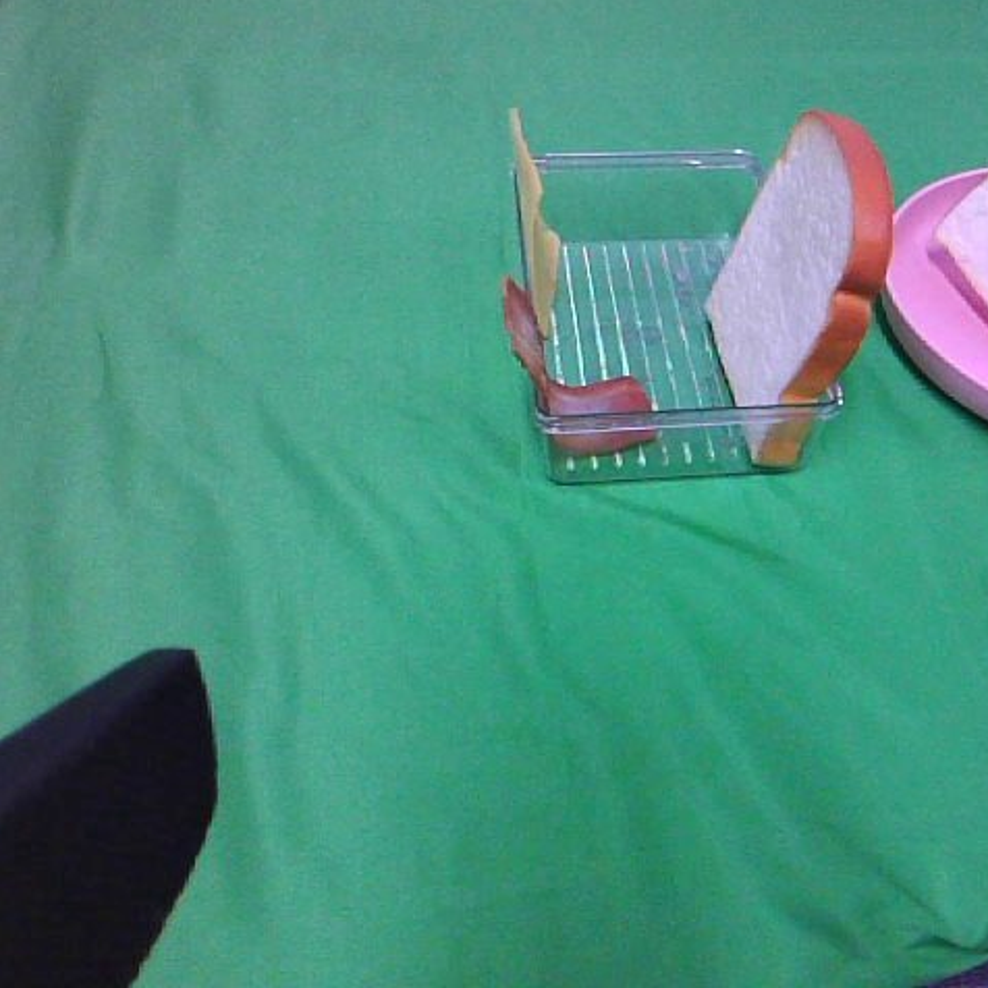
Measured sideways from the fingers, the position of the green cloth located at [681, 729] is 1.0 inches right.
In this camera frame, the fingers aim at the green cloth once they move down.
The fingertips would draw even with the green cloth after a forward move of 8.8 inches.
